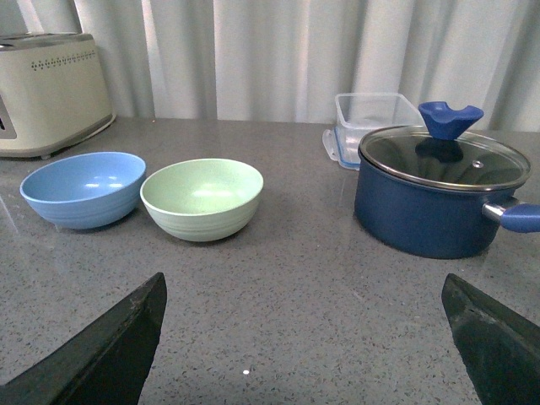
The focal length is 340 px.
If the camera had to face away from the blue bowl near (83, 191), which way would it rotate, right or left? Right
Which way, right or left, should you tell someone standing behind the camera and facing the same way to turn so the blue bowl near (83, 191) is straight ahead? Left
